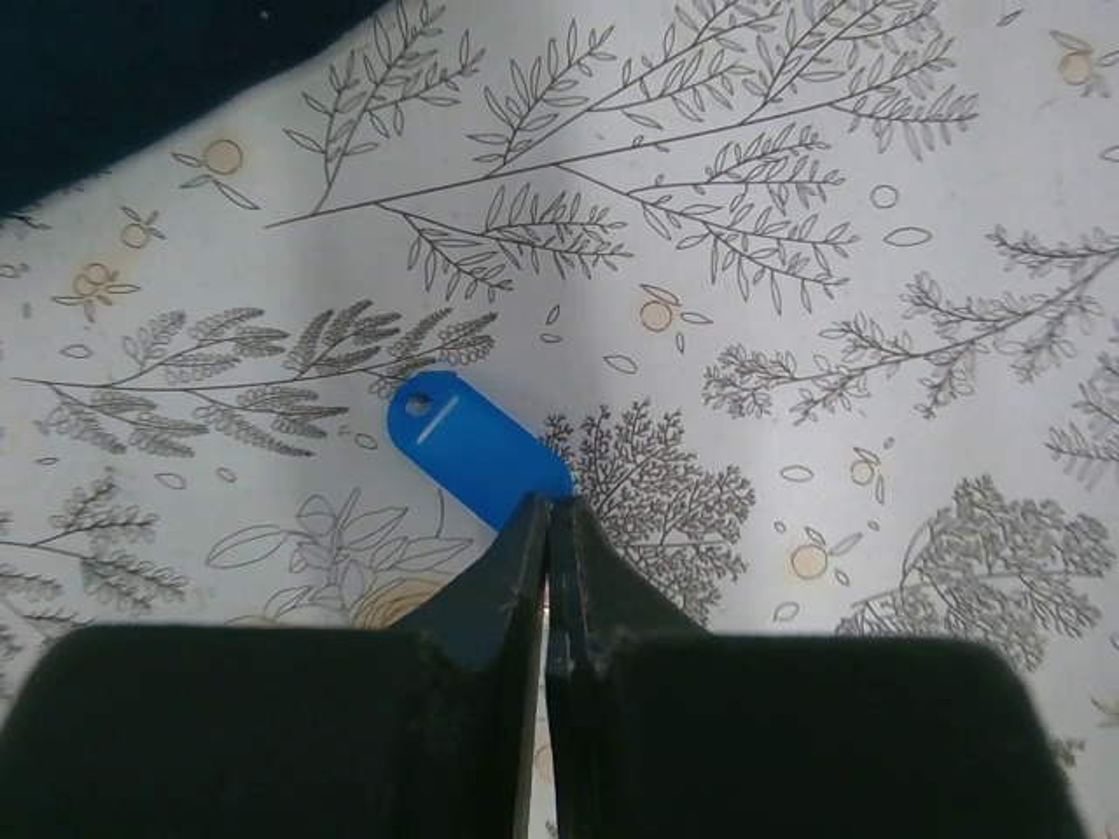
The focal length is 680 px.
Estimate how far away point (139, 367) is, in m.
0.159
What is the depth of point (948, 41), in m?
0.159
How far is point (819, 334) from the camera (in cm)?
16.4
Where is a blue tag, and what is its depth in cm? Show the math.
Pixel: (451, 432)
Edge pixels: (447, 488), (506, 416)
Apparent size = √((506 - 447)² + (488 - 416)²) = 93 px
True size ≈ 2.1 cm
Distance = focal length × true size / apparent size = 680 × 2.1 / 93 = 15.4 cm
